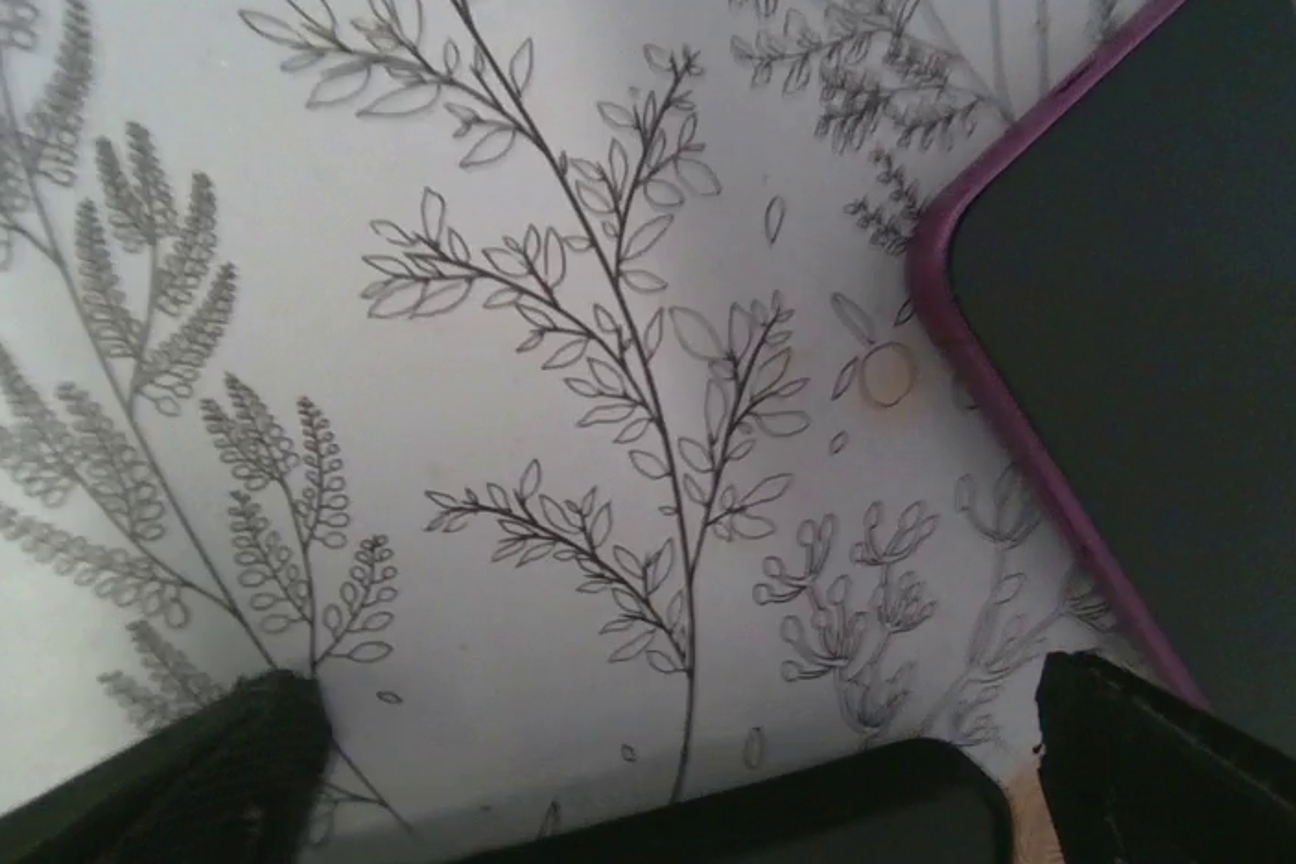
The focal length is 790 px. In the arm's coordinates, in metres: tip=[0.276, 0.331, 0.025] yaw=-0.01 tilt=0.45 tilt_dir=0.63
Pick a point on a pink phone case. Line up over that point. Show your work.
Pink phone case: at (948, 328)
Going straight down, the gripper lands at: (645, 658)
Offset right in the picture: about 0.042 m
Offset up in the picture: about 0.044 m
Picture right, in the arm's axes = (cos(yaw), sin(yaw)) = (cos(-0.01), sin(-0.01)) = (1.000, -0.010)
Picture up, in the arm's axes = (-sin(yaw), cos(yaw)) = (0.010, 1.000)
Move = offset right * picture right + offset up * picture up = 0.042 * (1.000, -0.010) + 0.044 * (0.010, 1.000) = (0.042, 0.044) m
Target = tip + move = (0.276, 0.331) + (0.042, 0.044) = (0.318, 0.375) m
Distance to move = sqrt(0.042^2 + 0.044^2) = 0.061 m
Lined up before moving (within 0.02 m)? 0.061 >= 0.02, so no
